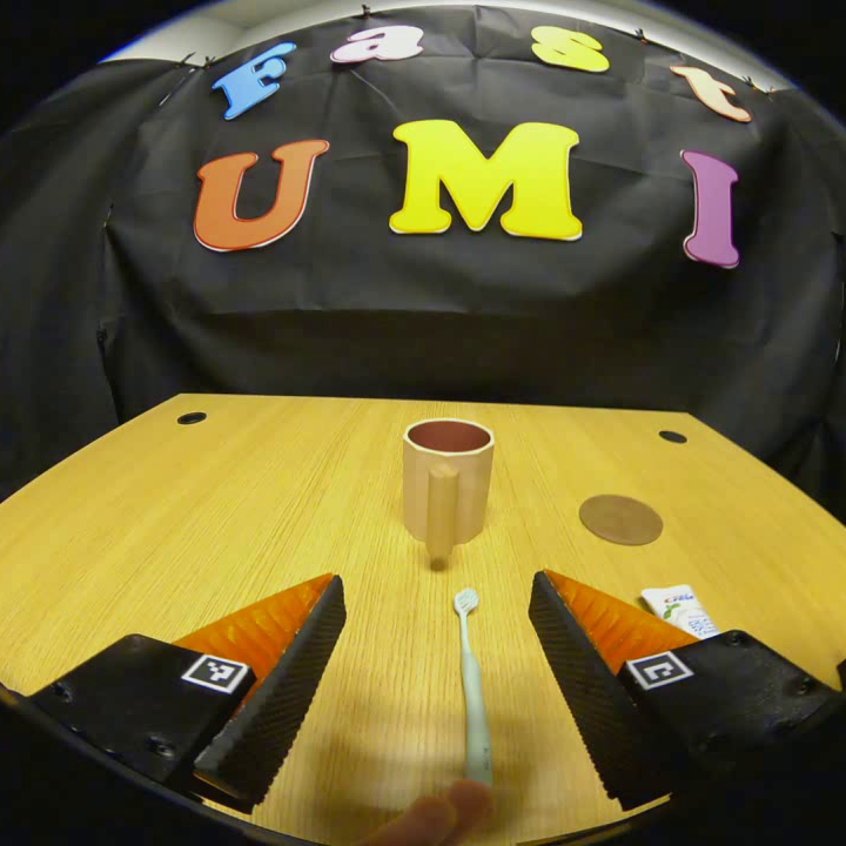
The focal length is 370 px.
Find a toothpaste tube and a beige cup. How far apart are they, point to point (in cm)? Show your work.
Toothpaste tube: at (671, 601), depth ≈ 21.5 cm
Beige cup: at (447, 474), depth ≈ 26.0 cm
Offset in the image plane ≈ 20.0 cm
Depth offset = 26.0 - 21.5 = 4.5 cm
Total distance = √(offset in the image plane² + depth offset²) = √(20.0² + 4.5²) = 20.5 cm
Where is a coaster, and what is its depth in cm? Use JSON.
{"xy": [618, 518], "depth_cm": 34.9}
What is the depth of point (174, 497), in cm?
32.9
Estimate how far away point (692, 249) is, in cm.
51.2
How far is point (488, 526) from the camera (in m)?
0.338
